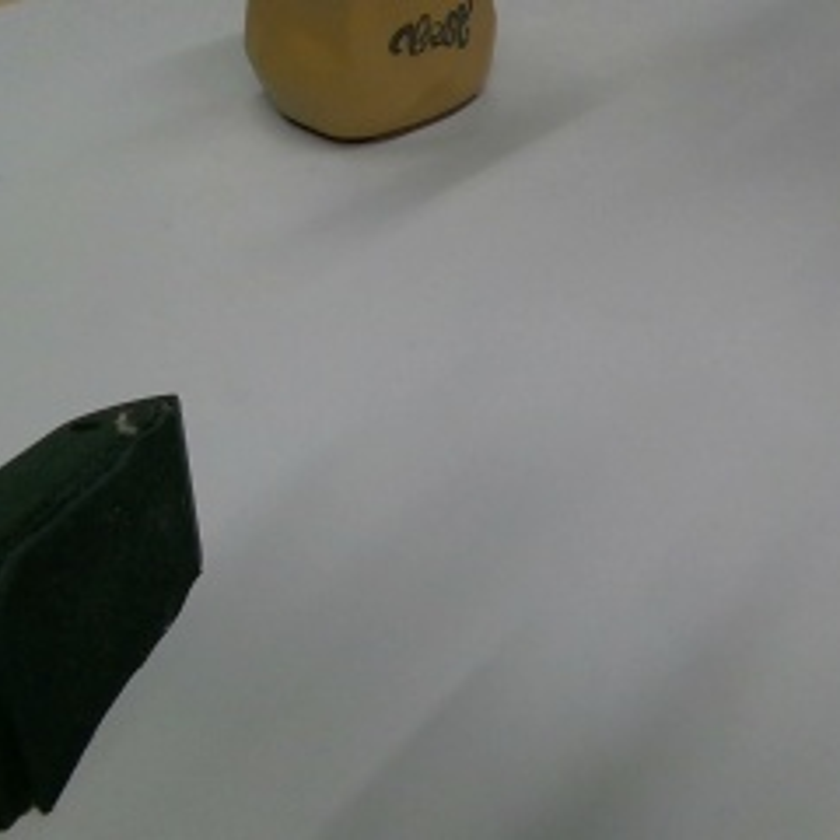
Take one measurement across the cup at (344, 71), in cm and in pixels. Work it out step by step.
True span ≈ 7.7 cm
Opposite edges: (257, 71), (488, 71)
Span in pixels = 488 − 257 = 231 px
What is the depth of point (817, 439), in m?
0.19
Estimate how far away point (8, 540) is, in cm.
6.0
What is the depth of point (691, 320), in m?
0.21
